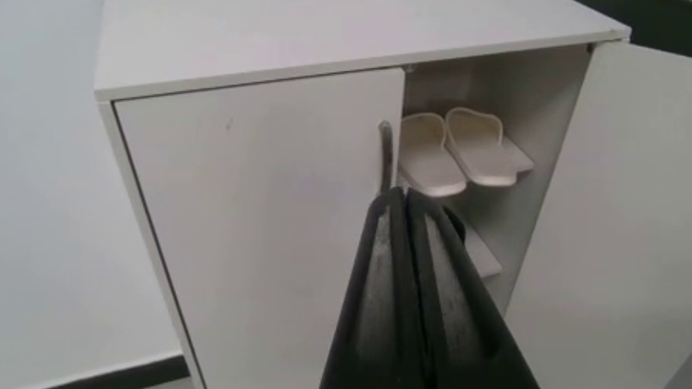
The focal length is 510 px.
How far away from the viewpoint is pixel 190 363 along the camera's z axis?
55.4 cm

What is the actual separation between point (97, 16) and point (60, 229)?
0.308 m

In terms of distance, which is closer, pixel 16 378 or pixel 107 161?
pixel 107 161

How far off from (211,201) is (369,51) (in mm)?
183

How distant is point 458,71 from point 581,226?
0.300 meters

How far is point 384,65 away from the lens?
1.373ft

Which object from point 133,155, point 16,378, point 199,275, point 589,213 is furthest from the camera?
point 16,378

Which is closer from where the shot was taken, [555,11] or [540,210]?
[555,11]

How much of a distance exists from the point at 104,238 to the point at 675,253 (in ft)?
2.491

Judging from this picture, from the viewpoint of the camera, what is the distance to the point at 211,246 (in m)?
0.475

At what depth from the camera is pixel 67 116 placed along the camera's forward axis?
0.638 metres

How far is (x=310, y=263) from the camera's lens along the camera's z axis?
0.529 meters

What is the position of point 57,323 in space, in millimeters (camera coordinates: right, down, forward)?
(-464, 208, 820)

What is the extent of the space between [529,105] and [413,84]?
0.183 meters

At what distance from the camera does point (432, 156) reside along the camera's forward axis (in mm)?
639

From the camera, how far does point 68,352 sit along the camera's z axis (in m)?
0.863

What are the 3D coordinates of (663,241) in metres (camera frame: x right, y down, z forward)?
(0.368, 0.054, 0.571)

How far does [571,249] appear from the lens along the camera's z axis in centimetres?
63.7

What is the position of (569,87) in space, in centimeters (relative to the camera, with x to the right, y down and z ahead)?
(24.6, -11.7, 55.7)

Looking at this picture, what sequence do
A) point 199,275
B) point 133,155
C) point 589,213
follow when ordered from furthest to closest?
point 589,213 → point 199,275 → point 133,155

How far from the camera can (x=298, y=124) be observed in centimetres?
42.7

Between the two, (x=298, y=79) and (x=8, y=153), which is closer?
(x=298, y=79)

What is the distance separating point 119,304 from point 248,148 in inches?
21.52
